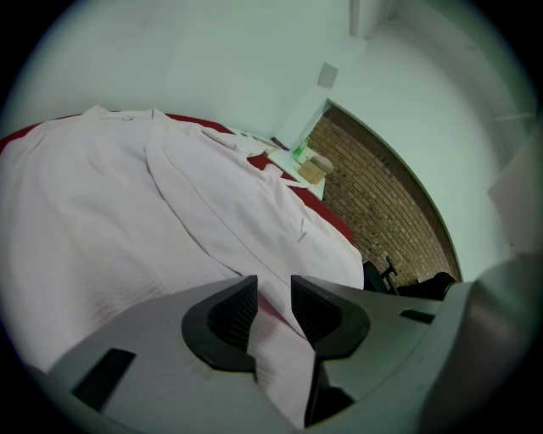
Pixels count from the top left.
Input: is the brick wall seen at (382, 203) nearer to camera compared to point (225, 286)
Reply YES or NO.
Output: NO
Input: Could you estimate how far point (272, 282) is from the camera?
Output: Looks like 5.0 in.
Input: In terms of distance from the camera, by what margin does point (336, 107) exceed point (245, 244)?
Output: 34.1 in.
